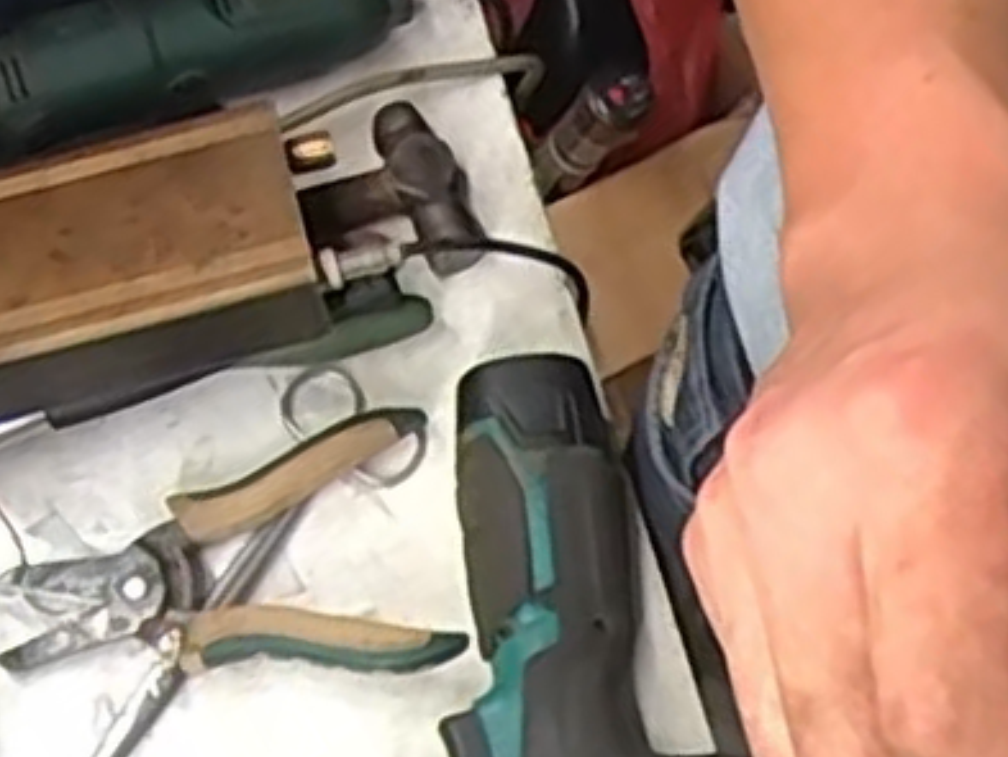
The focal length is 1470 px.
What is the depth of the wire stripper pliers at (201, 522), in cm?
51.1
